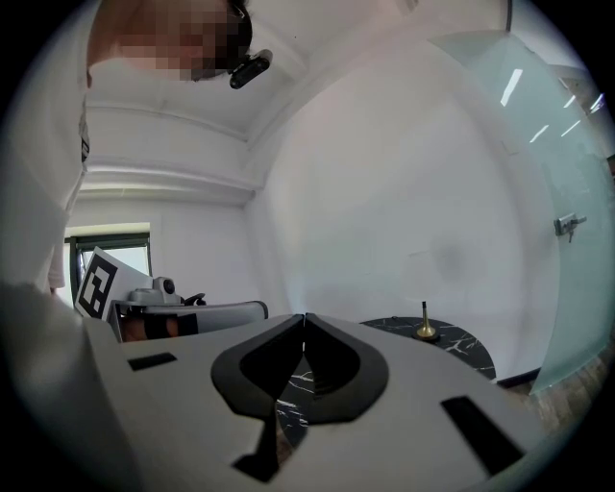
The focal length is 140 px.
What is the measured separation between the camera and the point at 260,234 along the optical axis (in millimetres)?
1535

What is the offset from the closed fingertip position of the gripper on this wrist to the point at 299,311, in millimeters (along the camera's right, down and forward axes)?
(-76, 569, 1167)

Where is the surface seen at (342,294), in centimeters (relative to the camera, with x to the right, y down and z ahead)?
(23.8, 34.7, 96.7)

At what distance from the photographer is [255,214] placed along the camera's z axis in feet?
5.218

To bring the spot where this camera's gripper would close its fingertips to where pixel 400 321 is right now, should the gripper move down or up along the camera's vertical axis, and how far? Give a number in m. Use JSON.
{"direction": "down", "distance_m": 0.377}

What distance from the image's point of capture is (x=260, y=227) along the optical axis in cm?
153.1

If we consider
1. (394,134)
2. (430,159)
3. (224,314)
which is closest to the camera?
(224,314)

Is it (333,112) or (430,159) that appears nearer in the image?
(430,159)

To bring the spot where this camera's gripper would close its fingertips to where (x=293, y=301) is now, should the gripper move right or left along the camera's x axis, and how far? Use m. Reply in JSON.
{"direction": "left", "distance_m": 0.131}

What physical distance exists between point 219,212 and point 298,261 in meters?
1.111

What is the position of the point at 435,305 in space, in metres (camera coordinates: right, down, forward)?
(0.669, 0.318, 0.585)

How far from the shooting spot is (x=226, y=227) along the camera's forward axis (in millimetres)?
1536

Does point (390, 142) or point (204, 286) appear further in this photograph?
point (204, 286)

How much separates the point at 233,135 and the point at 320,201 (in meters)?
1.996

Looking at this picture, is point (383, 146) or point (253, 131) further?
point (253, 131)

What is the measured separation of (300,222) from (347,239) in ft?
1.392

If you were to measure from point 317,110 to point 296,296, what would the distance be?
1622 millimetres

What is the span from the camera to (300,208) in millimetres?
1144

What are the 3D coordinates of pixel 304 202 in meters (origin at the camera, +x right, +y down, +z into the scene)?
(-0.033, -0.333, 1.111)

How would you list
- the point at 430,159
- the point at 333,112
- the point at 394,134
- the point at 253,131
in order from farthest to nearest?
the point at 253,131 > the point at 333,112 > the point at 394,134 > the point at 430,159

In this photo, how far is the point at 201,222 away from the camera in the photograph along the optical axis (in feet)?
4.363

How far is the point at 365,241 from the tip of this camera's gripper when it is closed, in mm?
815

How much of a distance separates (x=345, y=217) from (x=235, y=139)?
84.90 inches

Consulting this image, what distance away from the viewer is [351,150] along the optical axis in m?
0.829

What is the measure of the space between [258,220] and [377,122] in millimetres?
1401

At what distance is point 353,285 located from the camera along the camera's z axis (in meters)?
0.912

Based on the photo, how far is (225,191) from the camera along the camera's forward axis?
132.3 cm
